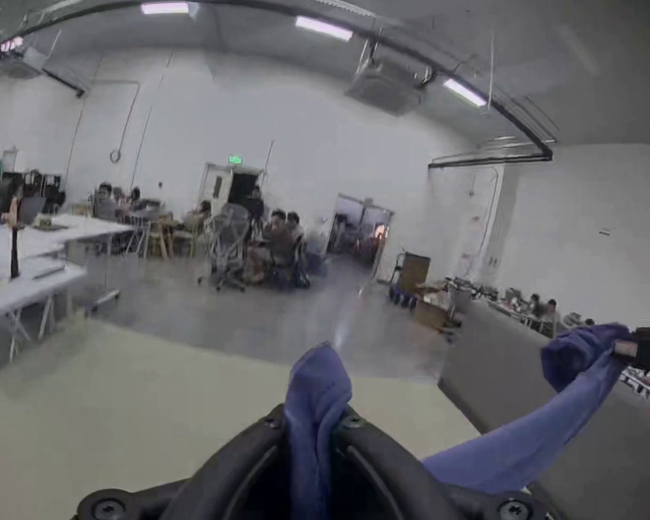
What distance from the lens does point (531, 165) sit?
5.886 metres

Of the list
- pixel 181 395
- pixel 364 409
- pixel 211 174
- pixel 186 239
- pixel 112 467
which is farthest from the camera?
pixel 211 174

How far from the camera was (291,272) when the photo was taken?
4.751 meters

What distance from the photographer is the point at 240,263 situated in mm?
3580

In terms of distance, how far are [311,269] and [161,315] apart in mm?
4281

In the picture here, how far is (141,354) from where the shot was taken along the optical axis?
91.0cm

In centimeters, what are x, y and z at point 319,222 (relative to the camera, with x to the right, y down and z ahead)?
(-13.1, -100.3, 703.6)

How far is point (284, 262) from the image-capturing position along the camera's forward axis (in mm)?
4222

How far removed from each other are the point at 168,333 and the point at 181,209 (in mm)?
5107

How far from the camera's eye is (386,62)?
301.3 centimetres

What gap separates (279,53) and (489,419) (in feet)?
25.869

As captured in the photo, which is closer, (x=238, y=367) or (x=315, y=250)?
(x=238, y=367)

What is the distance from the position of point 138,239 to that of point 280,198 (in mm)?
3662

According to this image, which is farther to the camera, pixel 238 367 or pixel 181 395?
pixel 238 367

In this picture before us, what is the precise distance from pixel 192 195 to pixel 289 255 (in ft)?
12.281

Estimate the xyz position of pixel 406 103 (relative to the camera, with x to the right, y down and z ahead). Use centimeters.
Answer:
(126.2, -242.2, 359.9)

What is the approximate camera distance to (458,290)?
439.2cm

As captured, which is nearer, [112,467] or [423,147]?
[112,467]

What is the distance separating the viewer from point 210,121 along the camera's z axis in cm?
590.3

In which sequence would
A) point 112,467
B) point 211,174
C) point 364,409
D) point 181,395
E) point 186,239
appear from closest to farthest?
point 112,467
point 181,395
point 364,409
point 186,239
point 211,174

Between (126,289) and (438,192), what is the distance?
8.007 meters

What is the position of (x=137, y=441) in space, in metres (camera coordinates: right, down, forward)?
(-0.531, 0.503, 0.507)

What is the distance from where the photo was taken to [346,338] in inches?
124.82
